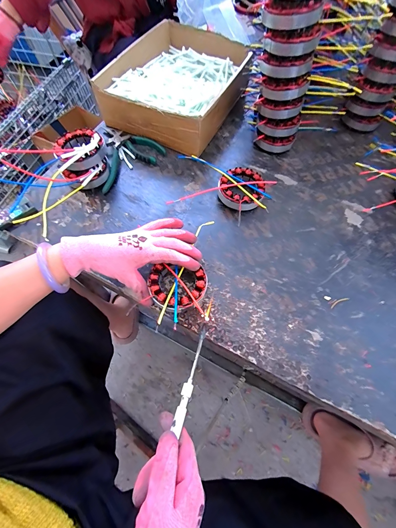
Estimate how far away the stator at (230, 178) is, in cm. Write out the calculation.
Endpoints: (166, 202), (266, 208)
Physical size ≈ 19.3 cm
Apparent size = √((266 - 166)² + (208 - 202)²) = 100 px
Focal length ≈ 240 px
Distance from the camera = focal length × physical size / apparent size = 240 × 19.3 / 100 = 46.3 cm
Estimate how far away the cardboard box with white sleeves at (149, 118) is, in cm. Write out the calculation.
Endpoints: (110, 62), (233, 107)
Physical size ≈ 30.6 cm
Apparent size = √((233 - 110)² + (107 - 62)²) = 131 px
Distance from the camera = focal length × physical size / apparent size = 240 × 30.6 / 131 = 56.1 cm
